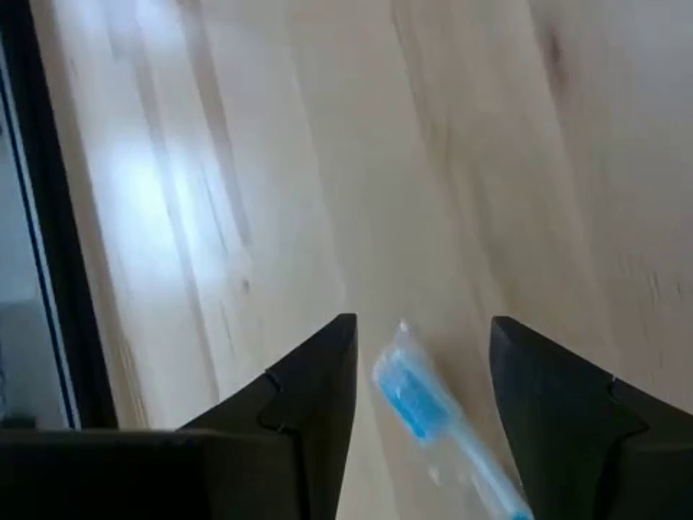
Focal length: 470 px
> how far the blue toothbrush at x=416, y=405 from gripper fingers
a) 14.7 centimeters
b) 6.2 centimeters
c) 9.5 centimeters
b
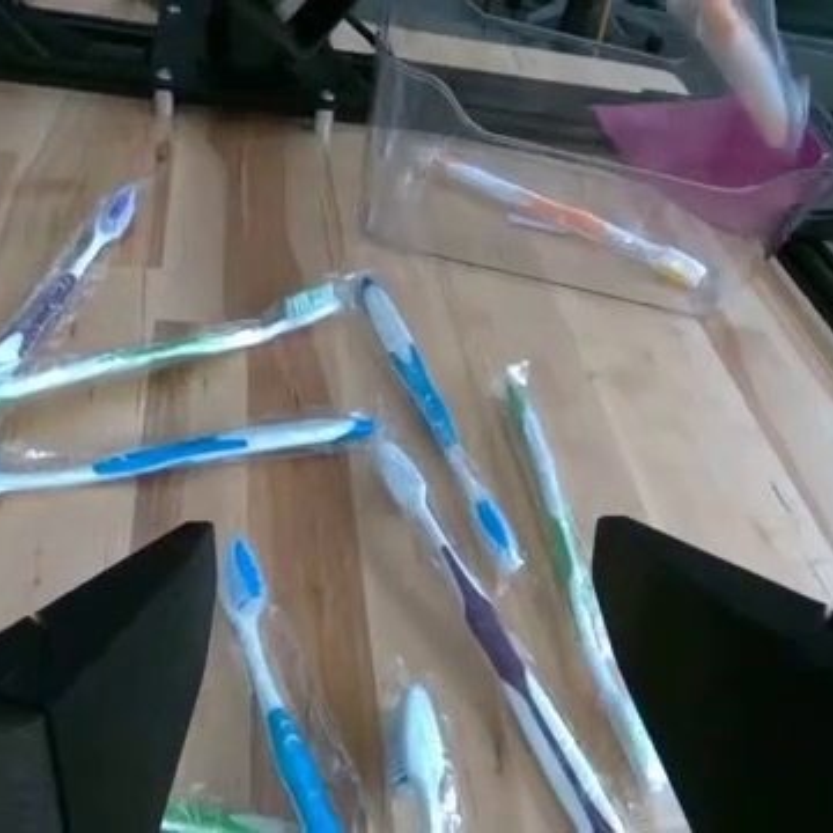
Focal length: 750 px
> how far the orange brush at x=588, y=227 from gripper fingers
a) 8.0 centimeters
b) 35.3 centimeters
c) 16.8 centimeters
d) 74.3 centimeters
b
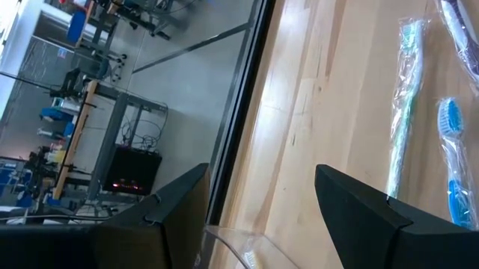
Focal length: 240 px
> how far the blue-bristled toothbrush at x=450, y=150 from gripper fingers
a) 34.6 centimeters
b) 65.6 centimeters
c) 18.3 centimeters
c
